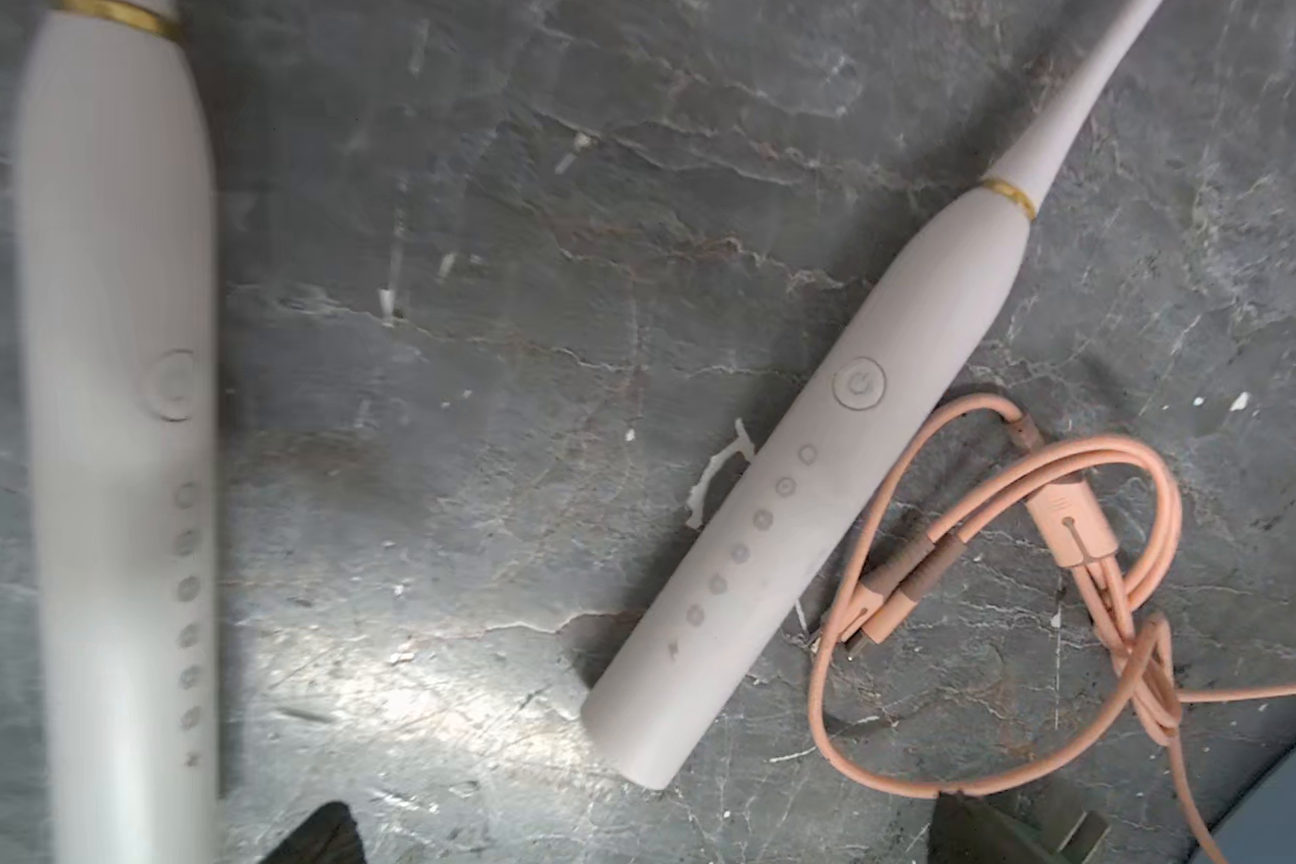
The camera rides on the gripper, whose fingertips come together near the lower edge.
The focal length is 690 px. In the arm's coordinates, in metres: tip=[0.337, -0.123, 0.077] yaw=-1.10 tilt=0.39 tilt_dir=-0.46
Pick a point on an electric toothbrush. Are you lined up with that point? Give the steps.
Electric toothbrush: at (814, 488)
Going straight down, the gripper lands at: (563, 630)
Gap right in the image ≈ 0.047 m
Gap up in the image ≈ 0.033 m
Image right, in the arm's axes = (cos(yaw), sin(yaw)) = (cos(-1.10), sin(-1.10)) = (0.454, -0.891)
Image up, in the arm's axes = (-sin(yaw), cos(yaw)) = (0.891, 0.454)
Move = gap right × image right + gap up × image up = 0.047 × (0.454, -0.891) + 0.033 × (0.891, 0.454) = (0.051, -0.027) m
Target = tip + move = (0.337, -0.123) + (0.051, -0.027) = (0.388, -0.150) m
Length of the move = √(0.051² + (-0.027)²) = 0.058 m
Lined up (within 0.02 m)? 0.058 ≥ 0.02, so no
